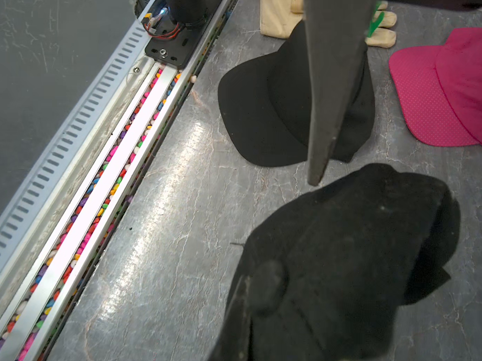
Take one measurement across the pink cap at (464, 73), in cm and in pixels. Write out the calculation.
Real size ~ 19.0 cm
Edge pixels: (461, 146), (466, 28)
Size in the image = sqrt((466 - 461)**2 + (146 - 28)**2) = 118 px
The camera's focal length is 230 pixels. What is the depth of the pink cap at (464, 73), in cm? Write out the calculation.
Distance = focal length * real size / size in the image = 230 * 19.0 / 118 = 37.0 cm
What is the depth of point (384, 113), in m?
0.38
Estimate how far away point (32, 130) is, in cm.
34.9
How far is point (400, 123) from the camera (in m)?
0.38
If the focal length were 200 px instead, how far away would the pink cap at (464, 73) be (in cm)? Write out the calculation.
Distance = focal length * real size / size in the image = 200 * 19.0 / 118 = 32.2 cm
